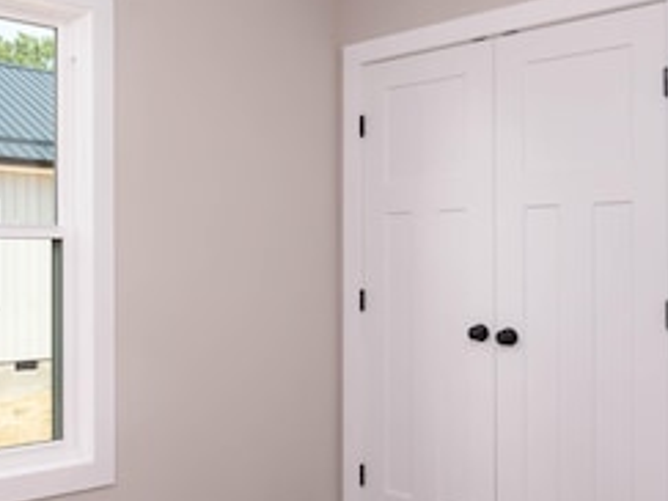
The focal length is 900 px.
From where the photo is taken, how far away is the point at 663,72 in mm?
3200

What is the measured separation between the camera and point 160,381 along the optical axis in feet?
10.8

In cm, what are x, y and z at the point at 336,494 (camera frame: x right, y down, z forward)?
(0, 109, 399)

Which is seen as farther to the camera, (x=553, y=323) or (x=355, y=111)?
(x=355, y=111)

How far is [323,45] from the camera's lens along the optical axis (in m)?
4.07

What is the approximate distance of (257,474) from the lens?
12.0 ft

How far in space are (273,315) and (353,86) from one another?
1064 millimetres

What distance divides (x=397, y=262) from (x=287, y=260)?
46 cm

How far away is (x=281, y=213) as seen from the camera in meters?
3.83

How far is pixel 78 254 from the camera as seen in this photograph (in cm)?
311

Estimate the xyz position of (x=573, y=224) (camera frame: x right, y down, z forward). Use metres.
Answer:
(0.82, -0.08, 3.38)

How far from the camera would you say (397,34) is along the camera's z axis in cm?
391

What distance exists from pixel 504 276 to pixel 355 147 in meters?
0.91

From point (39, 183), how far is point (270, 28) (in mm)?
1235

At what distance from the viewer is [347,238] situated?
4040 mm

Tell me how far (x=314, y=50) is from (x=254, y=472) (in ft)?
5.96

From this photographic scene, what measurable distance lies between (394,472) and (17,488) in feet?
5.49

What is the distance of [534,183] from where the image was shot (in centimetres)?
348

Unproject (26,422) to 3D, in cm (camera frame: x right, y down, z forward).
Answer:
(-108, 60, 300)
